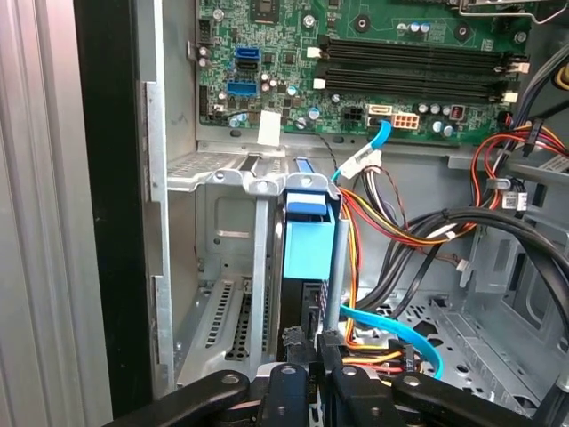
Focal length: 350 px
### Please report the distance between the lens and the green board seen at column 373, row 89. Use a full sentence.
Looking through the camera, the green board seen at column 373, row 89 is about 10.6 inches away.

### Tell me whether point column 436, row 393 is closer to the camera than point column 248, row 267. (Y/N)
Y.

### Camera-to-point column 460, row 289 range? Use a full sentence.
The distance from the camera to point column 460, row 289 is 13.3 inches.

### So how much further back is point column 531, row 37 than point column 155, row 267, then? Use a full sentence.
Along the optical axis, point column 531, row 37 is offset behind point column 155, row 267 by 4.8 inches.

